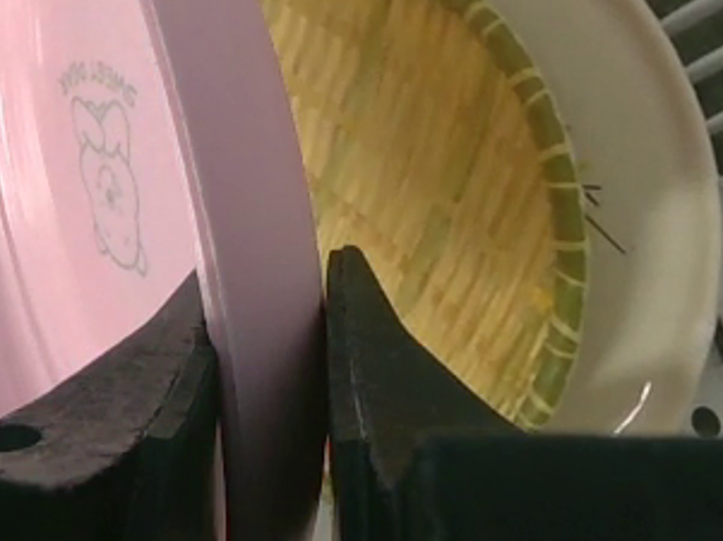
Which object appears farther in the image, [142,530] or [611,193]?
[611,193]

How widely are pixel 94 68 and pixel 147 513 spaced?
0.135 meters

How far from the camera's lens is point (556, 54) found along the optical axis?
24.7 cm

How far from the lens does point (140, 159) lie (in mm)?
176

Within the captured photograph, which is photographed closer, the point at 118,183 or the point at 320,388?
the point at 320,388

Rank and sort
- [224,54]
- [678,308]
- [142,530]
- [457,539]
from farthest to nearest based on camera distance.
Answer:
[678,308] → [224,54] → [142,530] → [457,539]

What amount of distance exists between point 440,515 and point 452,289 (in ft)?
0.800

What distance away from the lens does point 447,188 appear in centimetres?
27.1

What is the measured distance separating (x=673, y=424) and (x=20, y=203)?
17.7cm

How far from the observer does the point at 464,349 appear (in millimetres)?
276

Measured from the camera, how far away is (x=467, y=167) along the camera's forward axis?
0.861ft

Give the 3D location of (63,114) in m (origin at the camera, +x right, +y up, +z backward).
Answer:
(-0.066, 0.034, -0.203)

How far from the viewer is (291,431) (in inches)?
4.34

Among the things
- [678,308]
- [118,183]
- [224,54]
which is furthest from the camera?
[678,308]

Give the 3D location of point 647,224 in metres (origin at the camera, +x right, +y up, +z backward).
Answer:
(0.074, 0.012, -0.247)

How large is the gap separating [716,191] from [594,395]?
0.063 meters

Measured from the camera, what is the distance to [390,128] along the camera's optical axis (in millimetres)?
283

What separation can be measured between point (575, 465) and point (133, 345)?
74mm

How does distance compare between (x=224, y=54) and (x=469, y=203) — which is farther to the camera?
(x=469, y=203)

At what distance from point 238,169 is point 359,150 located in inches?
7.74

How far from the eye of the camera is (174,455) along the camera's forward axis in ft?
0.249

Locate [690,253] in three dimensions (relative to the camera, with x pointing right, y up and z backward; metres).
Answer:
(0.082, 0.005, -0.242)

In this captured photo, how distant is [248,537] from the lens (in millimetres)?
107
